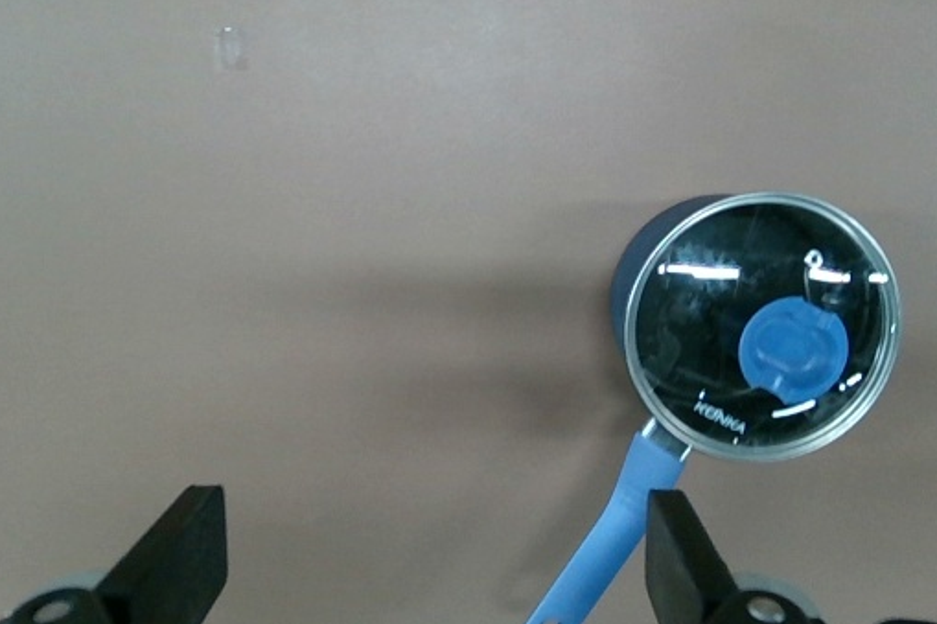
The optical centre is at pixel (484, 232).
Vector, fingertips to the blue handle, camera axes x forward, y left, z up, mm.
290, -118, -88
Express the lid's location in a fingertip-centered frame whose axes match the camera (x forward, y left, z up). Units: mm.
277, -158, -16
